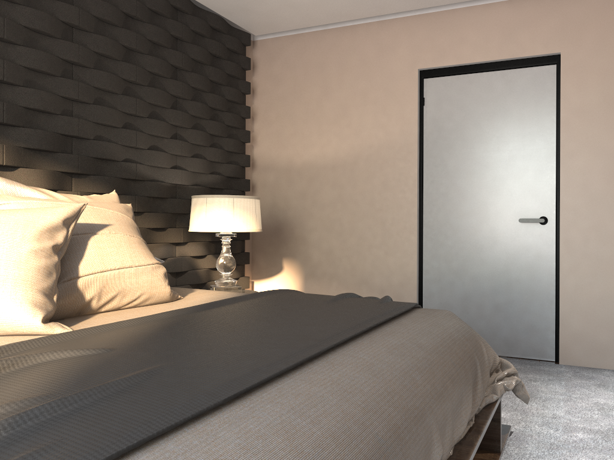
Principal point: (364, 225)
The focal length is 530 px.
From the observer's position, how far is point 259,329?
1471 millimetres

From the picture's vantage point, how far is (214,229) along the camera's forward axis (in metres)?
3.21

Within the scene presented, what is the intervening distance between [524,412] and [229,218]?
1.99 m

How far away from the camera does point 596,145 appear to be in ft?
11.3

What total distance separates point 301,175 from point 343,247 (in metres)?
0.70

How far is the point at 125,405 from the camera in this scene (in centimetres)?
91

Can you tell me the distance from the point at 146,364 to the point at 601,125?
3.21 meters

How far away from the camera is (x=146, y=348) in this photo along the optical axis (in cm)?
123

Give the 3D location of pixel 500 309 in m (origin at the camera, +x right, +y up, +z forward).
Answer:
(0.96, -0.60, 3.74)

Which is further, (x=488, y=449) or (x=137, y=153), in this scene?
(x=137, y=153)

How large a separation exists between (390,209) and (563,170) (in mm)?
1266

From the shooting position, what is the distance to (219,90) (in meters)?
4.02

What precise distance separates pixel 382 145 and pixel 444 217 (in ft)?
2.38

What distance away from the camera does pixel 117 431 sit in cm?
82

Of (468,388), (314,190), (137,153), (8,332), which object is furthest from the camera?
(314,190)

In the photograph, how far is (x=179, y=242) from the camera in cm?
363

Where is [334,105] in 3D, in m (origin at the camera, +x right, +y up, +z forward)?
(-0.24, 0.96, 4.21)

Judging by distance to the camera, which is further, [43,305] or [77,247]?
[77,247]

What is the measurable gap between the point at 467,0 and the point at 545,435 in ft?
9.32

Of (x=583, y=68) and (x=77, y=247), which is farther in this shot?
(x=583, y=68)

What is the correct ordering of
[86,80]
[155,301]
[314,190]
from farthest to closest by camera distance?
[314,190] > [86,80] > [155,301]

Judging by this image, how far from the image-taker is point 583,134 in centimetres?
348

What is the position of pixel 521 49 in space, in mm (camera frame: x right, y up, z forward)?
(1083, 1210, 3636)
